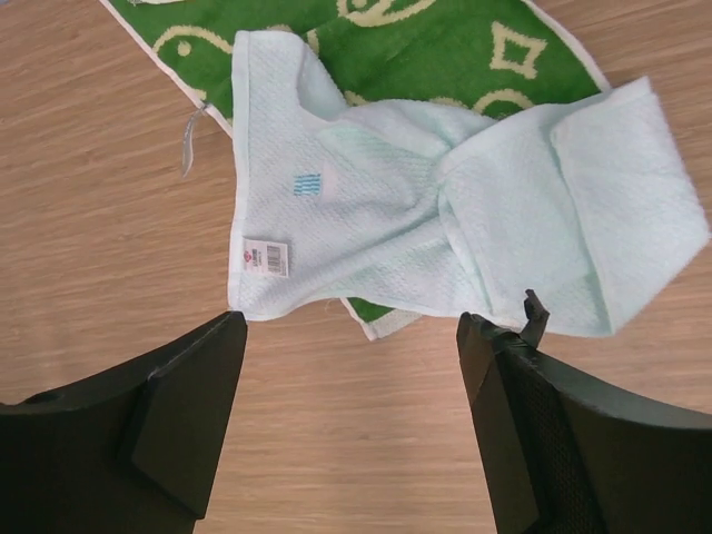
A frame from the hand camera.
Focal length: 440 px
jaw tip to the white tag at (263, 256) distance: 0.231 metres
the green towel at (495, 58) forward distance from tips along the gripper's pointing direction: 0.222 metres
left or right from the gripper to the green towel at (495, 58): right
